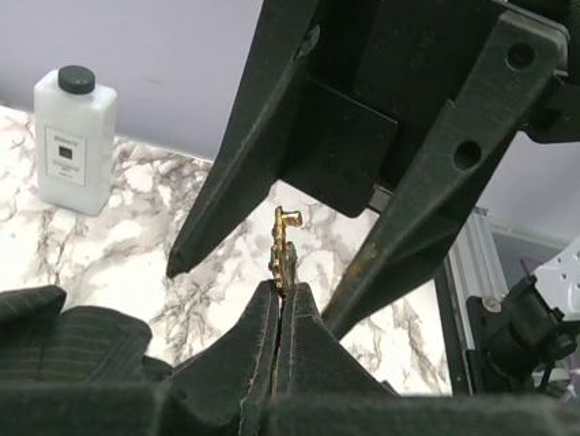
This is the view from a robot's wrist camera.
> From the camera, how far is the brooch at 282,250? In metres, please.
About 0.15 m from the camera.
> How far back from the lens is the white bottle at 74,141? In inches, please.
Around 23 in.
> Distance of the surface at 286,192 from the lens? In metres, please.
Around 0.80 m.
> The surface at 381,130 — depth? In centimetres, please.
Looks like 20 cm.
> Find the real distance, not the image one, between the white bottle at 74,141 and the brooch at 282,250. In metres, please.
They're about 0.50 m apart.
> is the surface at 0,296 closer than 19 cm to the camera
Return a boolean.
False
